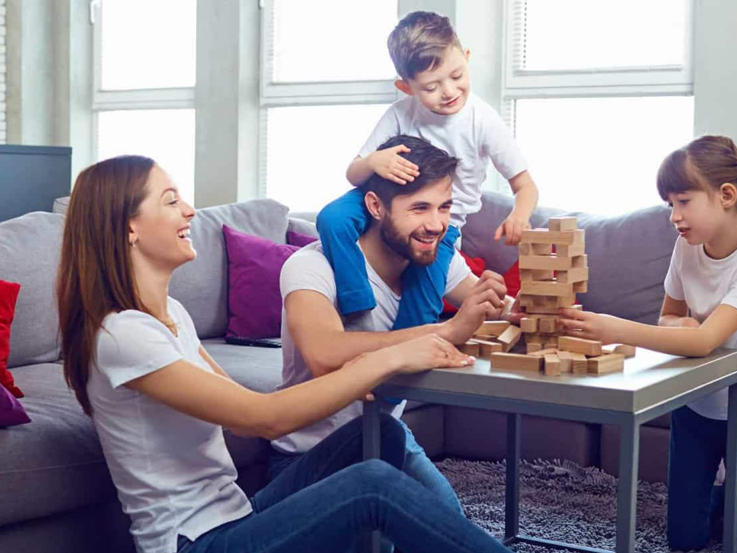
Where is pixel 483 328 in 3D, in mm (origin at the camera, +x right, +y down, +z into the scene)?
(232, 105, 2231)

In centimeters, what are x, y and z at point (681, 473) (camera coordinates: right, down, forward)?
(76, 48, 267)

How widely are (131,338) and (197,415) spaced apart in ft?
0.58

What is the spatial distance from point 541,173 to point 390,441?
3.17 m

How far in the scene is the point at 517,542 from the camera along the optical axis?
107 inches

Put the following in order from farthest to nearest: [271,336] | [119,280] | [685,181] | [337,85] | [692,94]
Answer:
1. [337,85]
2. [692,94]
3. [271,336]
4. [685,181]
5. [119,280]

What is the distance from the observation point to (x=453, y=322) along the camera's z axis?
216cm

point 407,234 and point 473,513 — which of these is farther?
point 473,513

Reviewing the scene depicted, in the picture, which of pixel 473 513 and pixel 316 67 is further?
pixel 316 67

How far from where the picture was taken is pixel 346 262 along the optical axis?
88.2 inches

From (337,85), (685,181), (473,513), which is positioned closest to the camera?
(685,181)

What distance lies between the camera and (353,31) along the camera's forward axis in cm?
581

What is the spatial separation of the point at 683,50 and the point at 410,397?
3.15 metres

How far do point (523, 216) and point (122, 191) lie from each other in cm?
96

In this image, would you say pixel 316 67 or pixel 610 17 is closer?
pixel 610 17

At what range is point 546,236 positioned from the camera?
2062mm

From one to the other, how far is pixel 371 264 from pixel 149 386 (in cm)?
58

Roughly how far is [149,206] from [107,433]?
423 millimetres

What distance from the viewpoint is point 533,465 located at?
11.3ft

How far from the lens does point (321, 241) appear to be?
7.54 feet

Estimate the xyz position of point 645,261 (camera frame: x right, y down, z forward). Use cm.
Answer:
(96, -5, 383)

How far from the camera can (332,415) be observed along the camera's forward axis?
2372 millimetres

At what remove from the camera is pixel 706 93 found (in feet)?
14.7
